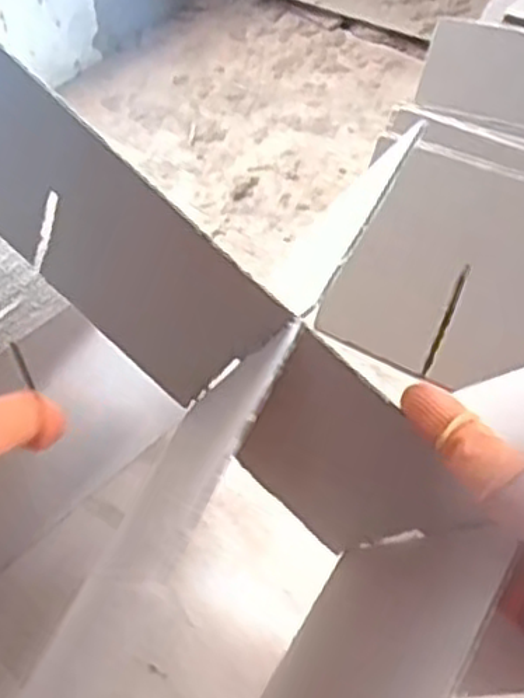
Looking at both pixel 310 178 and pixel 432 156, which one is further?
pixel 310 178

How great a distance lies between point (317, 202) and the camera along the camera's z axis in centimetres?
69.9

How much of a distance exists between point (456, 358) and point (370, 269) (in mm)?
81

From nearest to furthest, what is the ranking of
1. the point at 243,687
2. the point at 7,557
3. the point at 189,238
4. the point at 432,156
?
the point at 189,238, the point at 243,687, the point at 7,557, the point at 432,156

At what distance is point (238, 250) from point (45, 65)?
0.315 meters

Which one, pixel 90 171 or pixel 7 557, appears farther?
pixel 7 557

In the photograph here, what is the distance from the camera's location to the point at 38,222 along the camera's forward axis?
0.376 m

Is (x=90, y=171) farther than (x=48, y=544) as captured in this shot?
No

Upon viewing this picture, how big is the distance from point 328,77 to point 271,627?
1.743 feet

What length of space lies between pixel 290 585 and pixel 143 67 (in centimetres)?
57.6

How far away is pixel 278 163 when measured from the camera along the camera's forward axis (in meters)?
0.740

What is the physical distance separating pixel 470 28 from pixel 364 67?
253 mm

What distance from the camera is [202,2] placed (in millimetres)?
926

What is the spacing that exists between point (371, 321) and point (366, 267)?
36 mm

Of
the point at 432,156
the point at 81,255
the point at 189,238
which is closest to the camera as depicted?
the point at 189,238

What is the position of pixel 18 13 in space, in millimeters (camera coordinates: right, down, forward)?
(-214, -295, 785)

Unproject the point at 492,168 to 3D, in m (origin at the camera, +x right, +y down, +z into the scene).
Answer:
(0.139, -0.108, 0.541)

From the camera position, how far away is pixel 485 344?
546 millimetres

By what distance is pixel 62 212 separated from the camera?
1.161 feet

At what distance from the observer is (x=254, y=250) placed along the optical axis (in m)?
0.657

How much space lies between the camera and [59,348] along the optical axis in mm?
465

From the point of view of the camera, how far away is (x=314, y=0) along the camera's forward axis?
87.0cm

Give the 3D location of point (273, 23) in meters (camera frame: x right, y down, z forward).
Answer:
(0.011, -0.318, 0.878)
